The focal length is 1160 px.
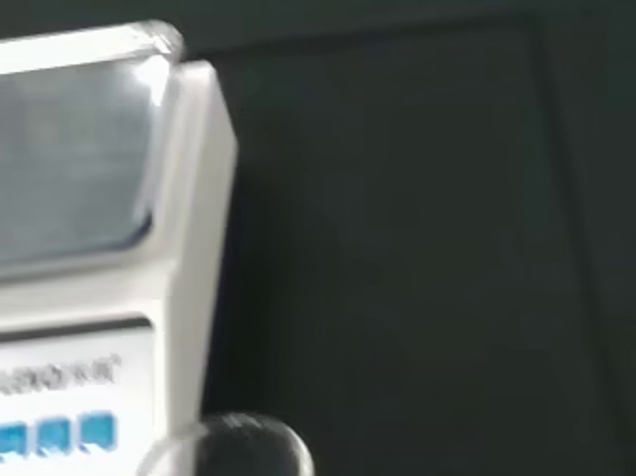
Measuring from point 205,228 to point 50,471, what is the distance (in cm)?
13.6

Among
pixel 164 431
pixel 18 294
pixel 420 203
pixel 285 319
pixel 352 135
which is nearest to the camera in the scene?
pixel 164 431

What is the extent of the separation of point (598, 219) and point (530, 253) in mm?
37

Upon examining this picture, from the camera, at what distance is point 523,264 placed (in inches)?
19.51

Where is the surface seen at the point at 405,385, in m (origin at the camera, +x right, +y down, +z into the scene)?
(0.034, 0.058, 0.453)

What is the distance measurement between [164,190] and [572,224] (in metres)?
0.18

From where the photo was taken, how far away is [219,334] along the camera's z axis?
49.4 centimetres

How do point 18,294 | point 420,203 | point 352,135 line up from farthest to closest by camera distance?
point 352,135 > point 420,203 > point 18,294

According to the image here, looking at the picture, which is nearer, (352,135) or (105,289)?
(105,289)

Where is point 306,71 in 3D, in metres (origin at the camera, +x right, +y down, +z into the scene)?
(-0.006, -0.092, 0.647)

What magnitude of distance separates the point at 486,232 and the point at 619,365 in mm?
99

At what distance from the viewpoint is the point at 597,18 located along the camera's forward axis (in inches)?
25.19

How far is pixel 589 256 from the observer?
1.616ft

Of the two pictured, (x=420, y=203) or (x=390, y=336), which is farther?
(x=420, y=203)

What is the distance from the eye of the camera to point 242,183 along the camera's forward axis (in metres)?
0.58

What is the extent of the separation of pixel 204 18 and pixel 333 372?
318 millimetres

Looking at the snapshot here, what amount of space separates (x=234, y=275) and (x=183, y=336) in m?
0.08

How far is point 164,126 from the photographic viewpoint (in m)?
0.50

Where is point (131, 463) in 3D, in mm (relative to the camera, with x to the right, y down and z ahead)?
(-66, 81, 412)

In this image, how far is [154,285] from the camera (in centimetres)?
44.3

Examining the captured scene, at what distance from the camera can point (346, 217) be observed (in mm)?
542

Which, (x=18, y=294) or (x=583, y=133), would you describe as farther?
(x=583, y=133)

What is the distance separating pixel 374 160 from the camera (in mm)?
573
